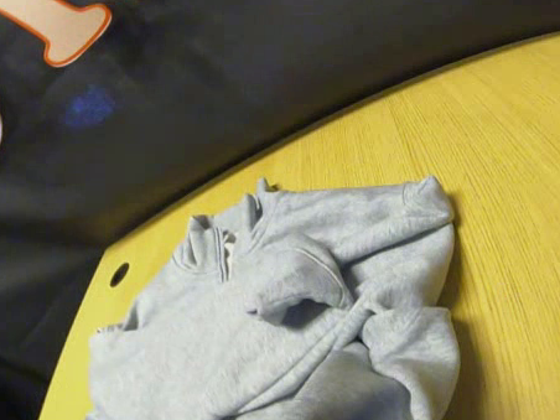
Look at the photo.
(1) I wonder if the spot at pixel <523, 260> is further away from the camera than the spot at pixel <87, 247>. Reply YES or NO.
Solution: NO
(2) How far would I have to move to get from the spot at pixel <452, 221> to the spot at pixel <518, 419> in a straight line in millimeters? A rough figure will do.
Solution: 190
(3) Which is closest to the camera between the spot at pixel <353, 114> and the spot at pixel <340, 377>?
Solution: spot at pixel <340, 377>
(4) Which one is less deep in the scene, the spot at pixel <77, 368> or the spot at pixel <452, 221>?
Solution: spot at pixel <452, 221>
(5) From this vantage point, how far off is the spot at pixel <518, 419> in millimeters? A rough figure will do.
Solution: 165
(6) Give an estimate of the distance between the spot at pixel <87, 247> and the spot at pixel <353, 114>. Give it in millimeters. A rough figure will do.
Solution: 551
